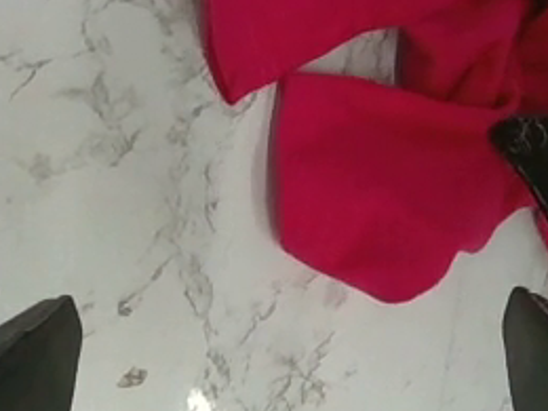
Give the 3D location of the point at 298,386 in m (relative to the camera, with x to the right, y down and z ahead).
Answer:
(0.010, 0.072, 0.328)

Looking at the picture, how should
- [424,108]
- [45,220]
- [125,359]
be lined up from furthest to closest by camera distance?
1. [424,108]
2. [125,359]
3. [45,220]

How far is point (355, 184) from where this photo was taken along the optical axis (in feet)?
0.989

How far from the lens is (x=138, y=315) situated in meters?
0.277

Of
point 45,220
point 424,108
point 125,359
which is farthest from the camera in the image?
point 424,108

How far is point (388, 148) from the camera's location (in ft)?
1.015

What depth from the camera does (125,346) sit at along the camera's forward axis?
276 millimetres

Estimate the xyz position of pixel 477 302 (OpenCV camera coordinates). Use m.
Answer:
(0.097, 0.046, 0.392)

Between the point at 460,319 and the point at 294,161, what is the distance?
14.3 centimetres

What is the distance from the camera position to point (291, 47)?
0.953 feet

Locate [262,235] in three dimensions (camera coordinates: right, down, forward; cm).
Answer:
(-0.4, 1.1, 30.6)

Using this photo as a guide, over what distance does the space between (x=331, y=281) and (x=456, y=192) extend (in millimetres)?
60

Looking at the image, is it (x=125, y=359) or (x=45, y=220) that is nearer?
(x=45, y=220)

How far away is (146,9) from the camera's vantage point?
0.867 ft

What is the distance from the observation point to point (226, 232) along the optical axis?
29.5cm

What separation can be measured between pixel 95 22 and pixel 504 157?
164mm

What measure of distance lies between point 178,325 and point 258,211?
1.98 inches

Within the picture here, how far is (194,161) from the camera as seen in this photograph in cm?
28.4

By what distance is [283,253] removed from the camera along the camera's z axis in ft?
1.027

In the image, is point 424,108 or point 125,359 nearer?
point 125,359

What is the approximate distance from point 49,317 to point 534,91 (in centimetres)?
25.9

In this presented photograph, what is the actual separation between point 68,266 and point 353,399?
14.6cm
